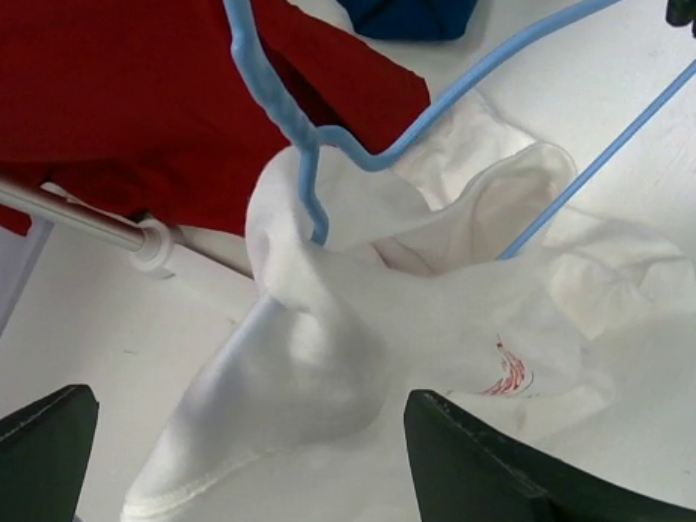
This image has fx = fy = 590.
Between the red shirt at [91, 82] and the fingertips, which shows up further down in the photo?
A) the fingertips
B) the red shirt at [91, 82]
A)

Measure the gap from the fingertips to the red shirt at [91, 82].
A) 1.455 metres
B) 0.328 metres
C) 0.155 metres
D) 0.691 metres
B)

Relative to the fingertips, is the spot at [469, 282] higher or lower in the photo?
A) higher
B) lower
A)

